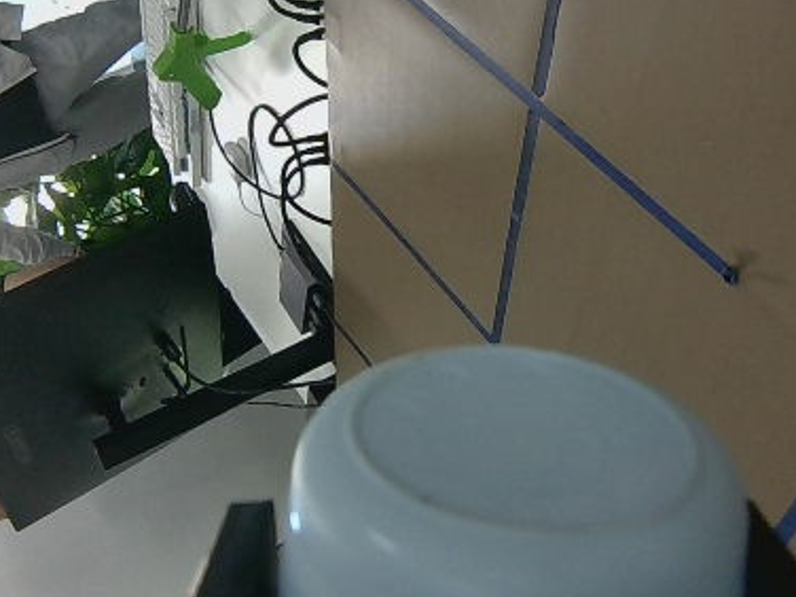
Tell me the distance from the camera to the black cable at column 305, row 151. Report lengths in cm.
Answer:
97.2
